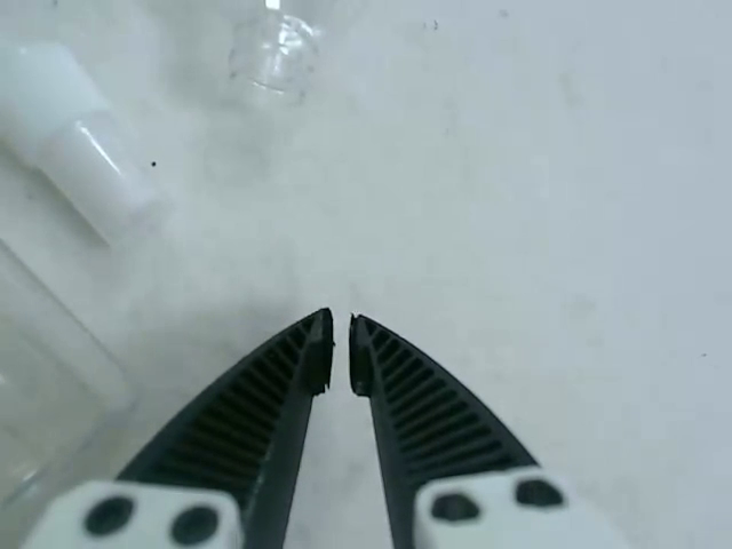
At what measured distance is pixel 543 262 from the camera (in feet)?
0.579

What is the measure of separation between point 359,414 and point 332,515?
29 mm

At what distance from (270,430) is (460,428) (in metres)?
0.035

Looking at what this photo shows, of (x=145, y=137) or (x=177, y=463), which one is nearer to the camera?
(x=177, y=463)

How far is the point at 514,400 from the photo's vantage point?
168 mm

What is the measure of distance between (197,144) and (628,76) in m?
0.160

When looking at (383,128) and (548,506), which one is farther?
(383,128)

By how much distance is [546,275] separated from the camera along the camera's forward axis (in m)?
0.176

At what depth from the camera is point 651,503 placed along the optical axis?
0.615ft

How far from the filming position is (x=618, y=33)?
7.74 inches

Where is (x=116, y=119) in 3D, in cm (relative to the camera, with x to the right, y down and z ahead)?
(-6.3, -3.8, 13.5)

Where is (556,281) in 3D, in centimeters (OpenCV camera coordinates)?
(6.7, 0.5, 17.8)

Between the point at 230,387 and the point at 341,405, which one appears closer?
the point at 230,387

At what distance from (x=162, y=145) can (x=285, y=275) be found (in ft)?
0.155

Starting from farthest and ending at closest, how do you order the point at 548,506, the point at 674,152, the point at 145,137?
the point at 674,152, the point at 145,137, the point at 548,506

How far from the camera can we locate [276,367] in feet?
0.368

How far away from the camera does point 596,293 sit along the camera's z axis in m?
0.184

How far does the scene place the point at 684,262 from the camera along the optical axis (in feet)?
0.653

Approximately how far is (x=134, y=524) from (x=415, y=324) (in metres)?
0.101

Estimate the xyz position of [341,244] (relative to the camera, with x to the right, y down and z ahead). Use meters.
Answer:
(-0.006, -0.007, 0.152)

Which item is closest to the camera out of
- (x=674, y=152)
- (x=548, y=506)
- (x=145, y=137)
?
(x=548, y=506)

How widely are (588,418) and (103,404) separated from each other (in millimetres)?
152

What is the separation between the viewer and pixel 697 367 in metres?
0.198
